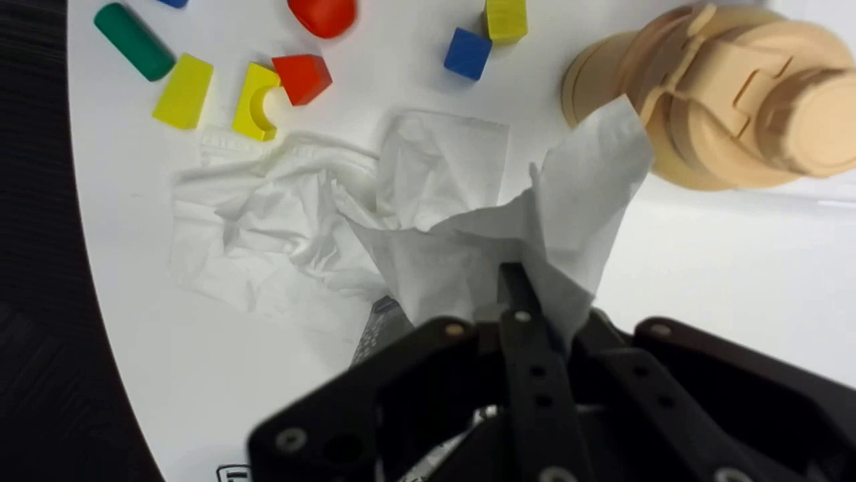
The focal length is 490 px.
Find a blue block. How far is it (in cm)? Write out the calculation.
Position in the image: (468, 54)
Edge pixels: (460, 74), (475, 34)
Size in the image = sqrt((475 - 460)^2 + (74 - 34)^2) = 43 px
True size ≈ 3.1 cm
Depth = focal length * true size / size in the image = 490 * 3.1 / 43 = 35.3 cm
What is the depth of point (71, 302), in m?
1.33
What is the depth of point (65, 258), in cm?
129.6
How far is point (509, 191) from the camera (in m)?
0.47
